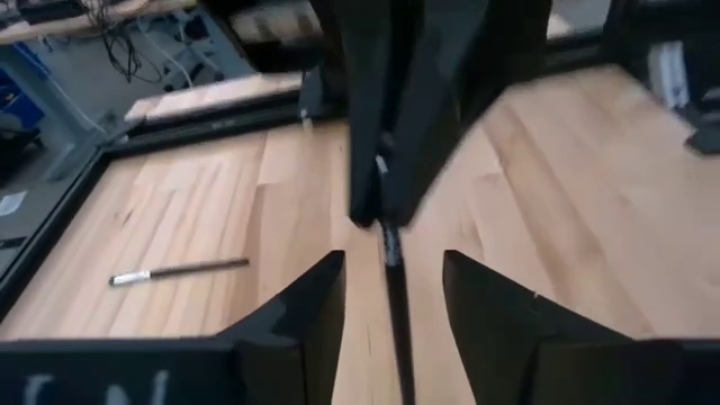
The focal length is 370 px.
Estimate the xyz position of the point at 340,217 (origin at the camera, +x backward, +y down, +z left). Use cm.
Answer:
(-36.9, 1.2, 2.3)

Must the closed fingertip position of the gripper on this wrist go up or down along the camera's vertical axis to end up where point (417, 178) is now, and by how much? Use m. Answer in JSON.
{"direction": "up", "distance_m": 0.026}

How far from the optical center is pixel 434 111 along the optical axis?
87mm

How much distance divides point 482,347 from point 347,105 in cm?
43.6

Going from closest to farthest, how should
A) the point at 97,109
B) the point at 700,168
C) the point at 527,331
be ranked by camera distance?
the point at 527,331, the point at 700,168, the point at 97,109

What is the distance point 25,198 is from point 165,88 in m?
1.027

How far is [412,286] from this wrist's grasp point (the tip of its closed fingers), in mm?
201

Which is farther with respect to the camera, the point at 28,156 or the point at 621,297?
the point at 28,156

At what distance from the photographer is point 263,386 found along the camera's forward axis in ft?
0.139

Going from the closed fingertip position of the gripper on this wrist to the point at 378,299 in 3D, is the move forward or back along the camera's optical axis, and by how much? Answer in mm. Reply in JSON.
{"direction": "forward", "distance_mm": 190}

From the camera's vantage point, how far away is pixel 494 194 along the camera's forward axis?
353 millimetres

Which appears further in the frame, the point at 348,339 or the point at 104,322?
the point at 104,322

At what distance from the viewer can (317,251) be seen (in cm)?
34.6

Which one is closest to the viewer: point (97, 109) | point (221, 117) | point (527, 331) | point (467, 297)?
point (527, 331)

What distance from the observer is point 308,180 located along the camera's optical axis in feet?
1.374

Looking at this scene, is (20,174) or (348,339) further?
(20,174)

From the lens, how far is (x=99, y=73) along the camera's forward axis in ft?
9.645

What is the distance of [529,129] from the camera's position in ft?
1.341

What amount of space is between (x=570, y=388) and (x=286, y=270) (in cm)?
30.5

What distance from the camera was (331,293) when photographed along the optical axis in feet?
0.260

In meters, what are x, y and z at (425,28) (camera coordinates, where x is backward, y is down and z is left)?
(-0.089, -0.044, -0.016)

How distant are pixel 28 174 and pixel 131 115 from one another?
7.645ft

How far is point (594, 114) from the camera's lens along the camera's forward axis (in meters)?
0.406

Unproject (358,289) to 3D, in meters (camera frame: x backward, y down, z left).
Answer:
(-0.309, 0.071, 0.004)

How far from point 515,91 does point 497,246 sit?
24.7 cm

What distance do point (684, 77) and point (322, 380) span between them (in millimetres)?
508

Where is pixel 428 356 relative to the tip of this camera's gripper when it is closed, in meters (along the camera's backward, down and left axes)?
(-0.152, 0.089, -0.037)
